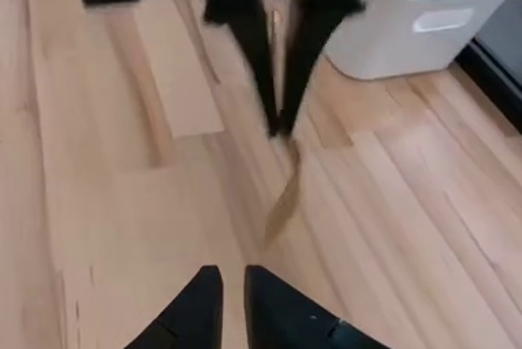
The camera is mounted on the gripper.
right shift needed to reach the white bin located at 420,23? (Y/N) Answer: Y
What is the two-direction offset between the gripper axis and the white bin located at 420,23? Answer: right by 165 mm, up by 67 mm
